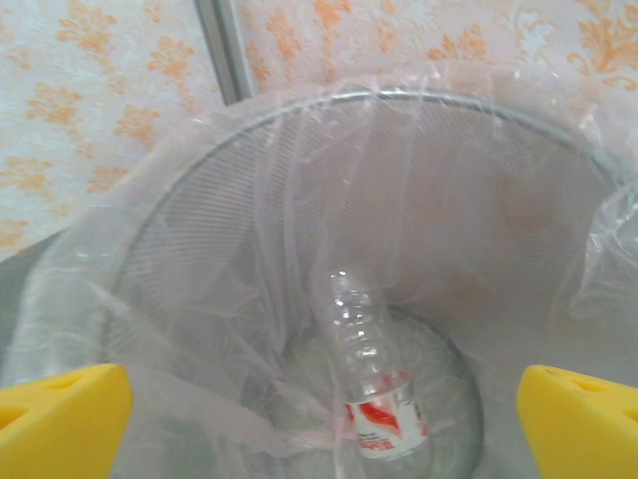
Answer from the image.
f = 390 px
Is distance camera to the spot at pixel (272,30) smaller than 90 centimeters? Yes or no? Yes.
i need the depth for the bin at (419,100)
Measure in centimeters. Tell me briefly. It's roughly 22.1 centimeters from the lens.
how much further is the spot at pixel (91,162) than the spot at pixel (546,172) from the cam
Measure in centimeters. Tell me briefly. Just about 29.7 centimeters.
